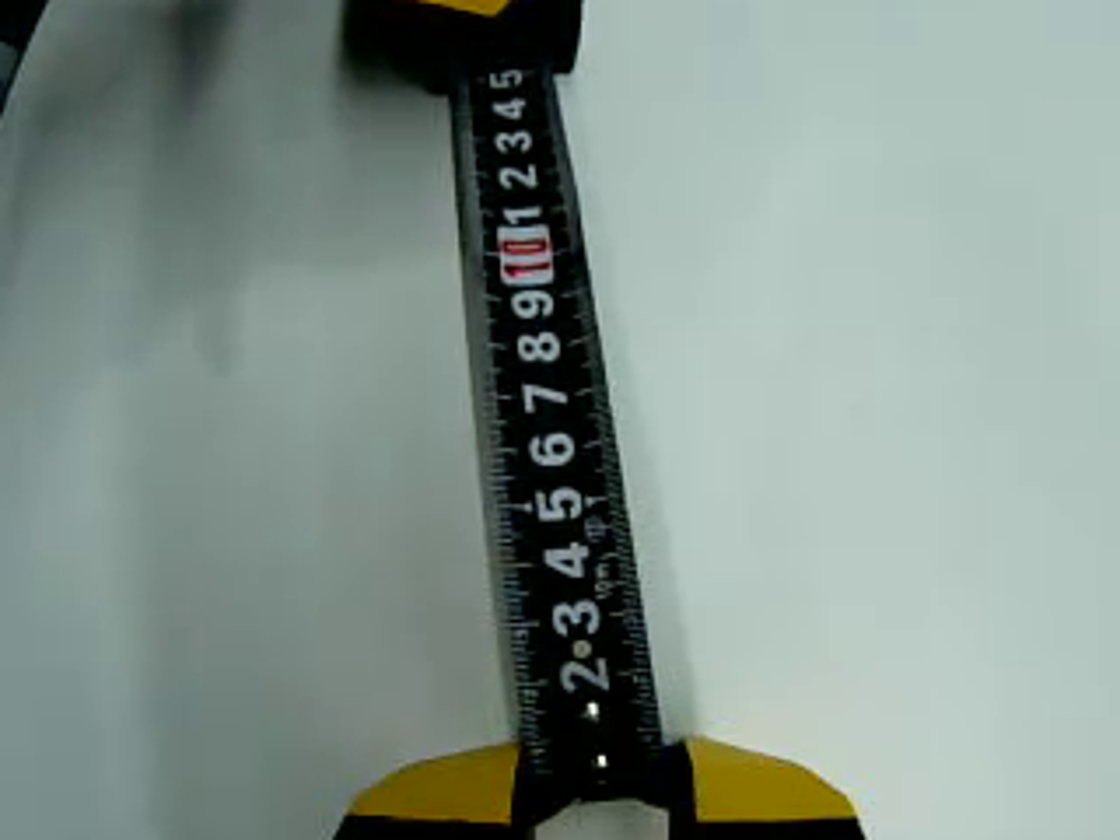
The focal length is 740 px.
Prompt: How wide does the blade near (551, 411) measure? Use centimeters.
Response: approximately 2.0 centimeters

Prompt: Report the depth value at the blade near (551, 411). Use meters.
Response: approximately 0.126 meters

